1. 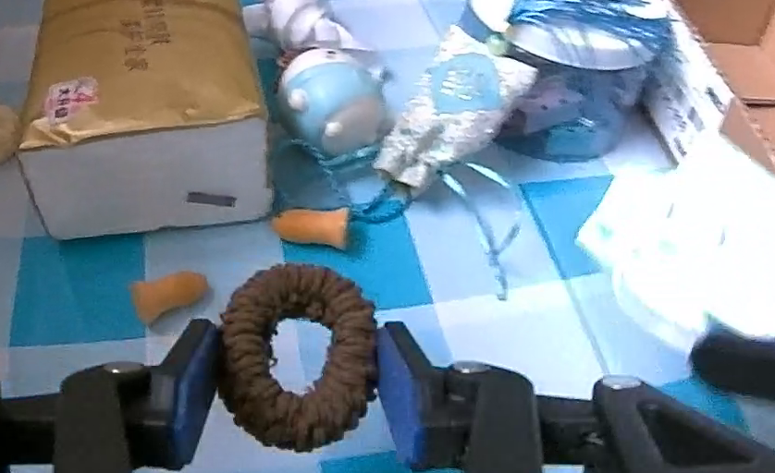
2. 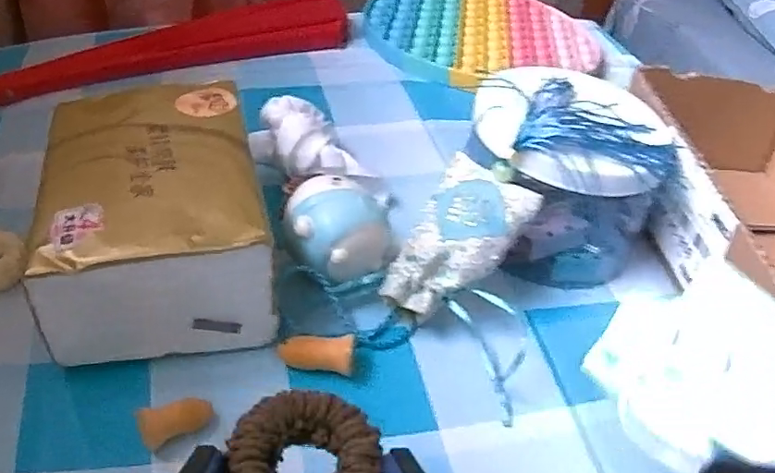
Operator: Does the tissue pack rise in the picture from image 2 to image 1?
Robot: yes
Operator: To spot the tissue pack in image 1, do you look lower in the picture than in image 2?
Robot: no
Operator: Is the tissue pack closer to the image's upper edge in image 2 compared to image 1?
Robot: no
